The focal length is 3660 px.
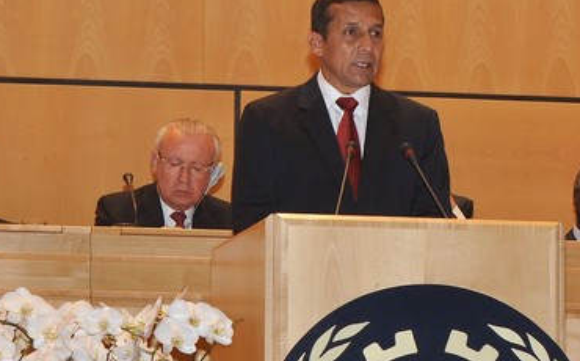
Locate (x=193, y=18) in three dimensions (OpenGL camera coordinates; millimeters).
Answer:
(-370, 623, -14088)

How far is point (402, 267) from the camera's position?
5.83 meters

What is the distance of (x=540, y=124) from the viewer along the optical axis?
14397mm

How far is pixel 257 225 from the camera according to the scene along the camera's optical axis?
607 centimetres

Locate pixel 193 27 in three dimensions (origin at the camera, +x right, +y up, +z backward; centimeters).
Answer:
(-37, 59, -1407)

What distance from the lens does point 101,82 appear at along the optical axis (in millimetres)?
13993

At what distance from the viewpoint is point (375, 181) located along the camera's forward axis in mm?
7929

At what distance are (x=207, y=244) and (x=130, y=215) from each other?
2.18 m

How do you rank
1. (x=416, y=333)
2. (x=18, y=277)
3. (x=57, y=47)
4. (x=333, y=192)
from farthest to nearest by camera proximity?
(x=57, y=47) → (x=18, y=277) → (x=333, y=192) → (x=416, y=333)

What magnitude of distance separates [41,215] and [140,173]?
0.41 meters

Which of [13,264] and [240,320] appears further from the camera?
[13,264]

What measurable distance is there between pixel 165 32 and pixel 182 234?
12.6 feet

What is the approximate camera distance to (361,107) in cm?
838

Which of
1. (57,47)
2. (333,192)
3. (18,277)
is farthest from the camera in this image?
(57,47)

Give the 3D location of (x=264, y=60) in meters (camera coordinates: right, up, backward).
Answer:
(-0.10, 0.46, -14.15)

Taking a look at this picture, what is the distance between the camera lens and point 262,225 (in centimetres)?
594

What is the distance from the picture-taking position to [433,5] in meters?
14.4

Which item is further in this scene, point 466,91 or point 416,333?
point 466,91

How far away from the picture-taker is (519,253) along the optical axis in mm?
5943

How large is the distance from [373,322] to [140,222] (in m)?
6.77

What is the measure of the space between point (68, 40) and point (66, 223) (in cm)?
71

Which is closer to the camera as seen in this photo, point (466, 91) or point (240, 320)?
point (240, 320)

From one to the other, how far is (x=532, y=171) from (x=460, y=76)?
47 cm
